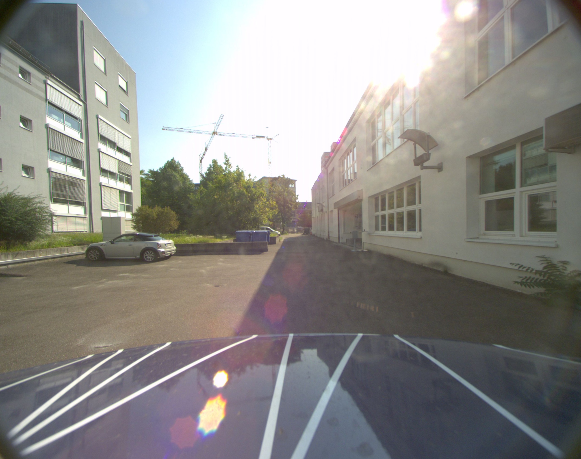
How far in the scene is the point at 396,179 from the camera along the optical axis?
856cm

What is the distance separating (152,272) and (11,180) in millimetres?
12888

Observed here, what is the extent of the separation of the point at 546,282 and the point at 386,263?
4.92 metres

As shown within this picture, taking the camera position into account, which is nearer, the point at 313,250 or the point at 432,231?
the point at 432,231

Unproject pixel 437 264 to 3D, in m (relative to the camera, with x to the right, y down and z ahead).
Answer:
(4.52, 1.01, 6.33)

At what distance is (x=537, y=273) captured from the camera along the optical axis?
372 centimetres

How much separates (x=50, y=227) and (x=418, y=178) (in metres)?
15.8

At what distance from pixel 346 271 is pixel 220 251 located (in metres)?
7.76

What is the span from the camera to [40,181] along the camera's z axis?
44.9 ft

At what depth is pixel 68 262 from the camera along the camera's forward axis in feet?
31.3

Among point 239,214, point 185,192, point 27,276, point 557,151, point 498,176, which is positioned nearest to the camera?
point 557,151

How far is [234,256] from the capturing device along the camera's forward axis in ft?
37.5

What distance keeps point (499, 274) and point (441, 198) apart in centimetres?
248

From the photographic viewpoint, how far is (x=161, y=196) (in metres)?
30.9

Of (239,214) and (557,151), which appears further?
(239,214)

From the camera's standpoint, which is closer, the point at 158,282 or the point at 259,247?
the point at 158,282

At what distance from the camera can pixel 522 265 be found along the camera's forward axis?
13.0ft

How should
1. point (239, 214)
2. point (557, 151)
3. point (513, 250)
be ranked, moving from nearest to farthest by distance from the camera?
point (557, 151) → point (513, 250) → point (239, 214)

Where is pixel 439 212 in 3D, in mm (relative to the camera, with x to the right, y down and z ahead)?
(4430, -582, 6119)

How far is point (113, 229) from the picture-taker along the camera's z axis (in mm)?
12243

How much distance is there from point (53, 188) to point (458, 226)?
76.9ft

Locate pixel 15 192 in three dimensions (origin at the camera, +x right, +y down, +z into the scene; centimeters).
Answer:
(-1670, -239, 1235)

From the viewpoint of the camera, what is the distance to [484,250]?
472 cm
